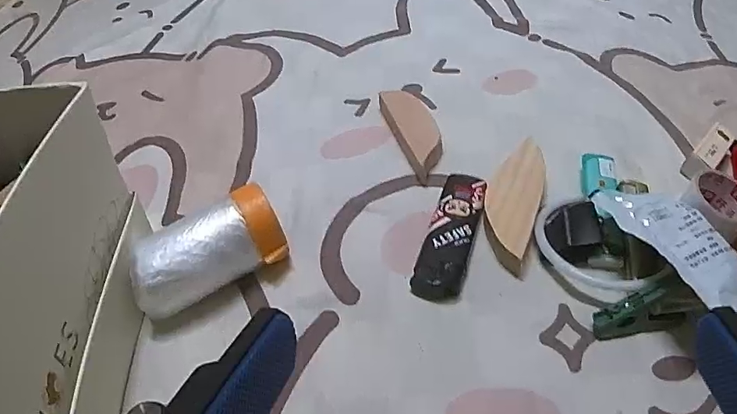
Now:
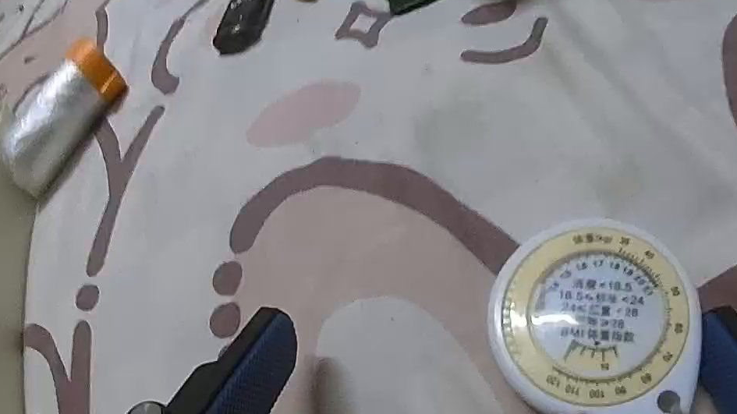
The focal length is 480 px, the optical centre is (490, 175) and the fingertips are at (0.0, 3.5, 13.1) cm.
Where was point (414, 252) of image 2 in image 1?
out of view
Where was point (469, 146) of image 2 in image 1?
out of view
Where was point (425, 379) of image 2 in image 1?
out of view
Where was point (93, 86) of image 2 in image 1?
[257, 250]
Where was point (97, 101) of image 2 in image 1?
[254, 264]
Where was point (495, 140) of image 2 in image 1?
out of view
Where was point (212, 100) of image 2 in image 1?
[404, 349]
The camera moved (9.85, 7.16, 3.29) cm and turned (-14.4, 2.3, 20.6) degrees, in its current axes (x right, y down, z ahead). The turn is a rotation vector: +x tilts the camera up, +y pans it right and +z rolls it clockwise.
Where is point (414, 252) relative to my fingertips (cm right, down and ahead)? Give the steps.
In image 1: out of view, so can't triangulate
Depth by eye ≈ 13.7 cm
Right of the camera = (x - centre x) × depth / focal length = (414 - 490) × 13.7 / 480 = -2.2 cm
Down from the camera = (y - centre y) × depth / focal length = (252 - 175) × 13.7 / 480 = 2.2 cm
Offset = (right, down, depth) - fingertips = (-2.2, 2.2, 13.7) - (0.0, 3.5, 13.1) = (-2.2, -1.3, 0.6) cm
Is that point where the fingertips would close? maybe
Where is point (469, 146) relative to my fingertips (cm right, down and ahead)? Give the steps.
In image 1: out of view, so can't triangulate
Depth by eye ≈ 15.5 cm
Right of the camera = (x - centre x) × depth / focal length = (469 - 490) × 15.5 / 480 = -0.7 cm
Down from the camera = (y - centre y) × depth / focal length = (146 - 175) × 15.5 / 480 = -0.9 cm
Offset = (right, down, depth) - fingertips = (-0.7, -0.9, 15.5) - (0.0, 3.5, 13.1) = (-0.7, -4.4, 2.4) cm
Is that point where the fingertips would close? no
